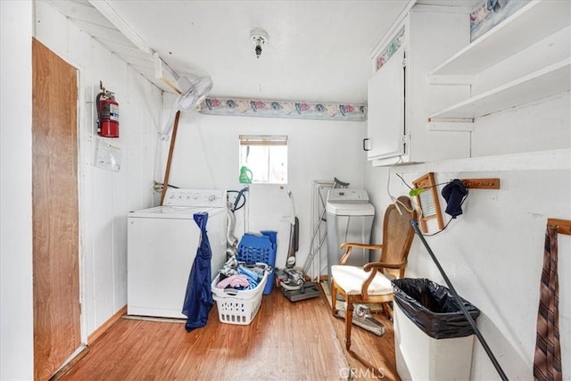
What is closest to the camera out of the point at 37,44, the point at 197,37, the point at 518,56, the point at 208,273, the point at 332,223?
the point at 518,56

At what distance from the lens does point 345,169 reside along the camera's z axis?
293cm

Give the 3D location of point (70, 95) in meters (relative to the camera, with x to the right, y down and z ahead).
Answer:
(-1.39, -0.61, 1.50)

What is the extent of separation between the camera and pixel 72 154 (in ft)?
5.01

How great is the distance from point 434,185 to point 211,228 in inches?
71.3

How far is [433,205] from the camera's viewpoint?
59.8 inches

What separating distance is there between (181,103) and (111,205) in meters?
1.12

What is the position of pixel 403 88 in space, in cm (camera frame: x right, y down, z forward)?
(71, -61, 139)

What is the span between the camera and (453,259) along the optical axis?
138 centimetres

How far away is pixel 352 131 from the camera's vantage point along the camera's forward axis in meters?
2.91

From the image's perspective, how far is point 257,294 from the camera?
2.03m

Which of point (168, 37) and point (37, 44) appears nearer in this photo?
point (37, 44)

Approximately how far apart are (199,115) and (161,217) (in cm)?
138

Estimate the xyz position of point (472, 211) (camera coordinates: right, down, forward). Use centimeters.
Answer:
(102, 11, 125)

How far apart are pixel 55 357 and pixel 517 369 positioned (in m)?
2.49

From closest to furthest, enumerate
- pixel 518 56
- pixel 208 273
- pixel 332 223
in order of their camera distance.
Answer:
pixel 518 56 < pixel 208 273 < pixel 332 223

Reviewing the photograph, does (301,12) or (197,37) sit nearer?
(301,12)

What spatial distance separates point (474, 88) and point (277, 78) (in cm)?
158

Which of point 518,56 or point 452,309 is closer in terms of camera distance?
point 518,56

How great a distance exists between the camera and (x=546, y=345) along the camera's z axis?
0.87 m

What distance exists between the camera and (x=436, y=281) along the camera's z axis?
1.53 meters

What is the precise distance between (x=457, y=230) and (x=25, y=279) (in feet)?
5.98

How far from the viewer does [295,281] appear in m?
2.56
